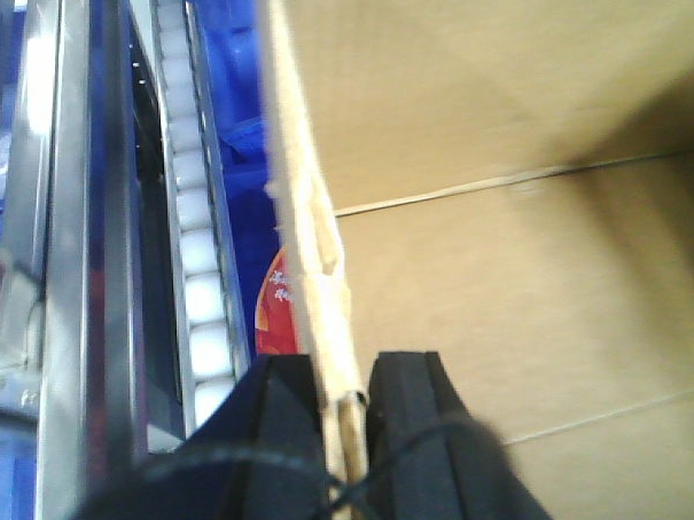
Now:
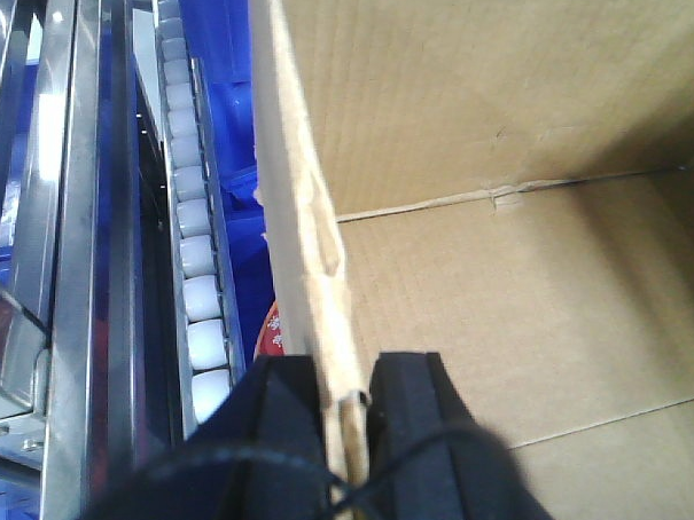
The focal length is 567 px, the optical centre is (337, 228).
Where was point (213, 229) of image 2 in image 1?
[210, 183]
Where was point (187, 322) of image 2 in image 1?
[184, 275]
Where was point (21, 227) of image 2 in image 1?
[12, 179]
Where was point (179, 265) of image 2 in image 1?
[176, 217]
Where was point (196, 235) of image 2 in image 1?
[193, 188]
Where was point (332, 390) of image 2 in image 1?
[329, 390]
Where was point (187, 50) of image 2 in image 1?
out of view
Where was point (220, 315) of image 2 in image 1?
[217, 274]
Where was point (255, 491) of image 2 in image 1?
on the gripper
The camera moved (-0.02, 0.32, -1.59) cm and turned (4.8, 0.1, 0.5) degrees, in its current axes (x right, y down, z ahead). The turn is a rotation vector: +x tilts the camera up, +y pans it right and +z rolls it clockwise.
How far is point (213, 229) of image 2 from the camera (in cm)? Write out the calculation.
Same point in image 1: (210, 183)
Lens distortion: small
With the camera's turn undone = (210, 183) rotated by (-4.8, -0.1, -0.5) degrees = (209, 232)
Disparity in x = 209 - 213 = -4 px, too small to triangulate
Estimated depth: about 45.2 cm
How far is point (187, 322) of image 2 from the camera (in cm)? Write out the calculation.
Same point in image 1: (184, 275)
Lens distortion: small
With the camera's turn undone = (184, 275) rotated by (-4.8, -0.1, -0.5) degrees = (182, 325)
Disparity in x = 182 - 187 = -5 px, too small to triangulate
Estimated depth: about 40.8 cm
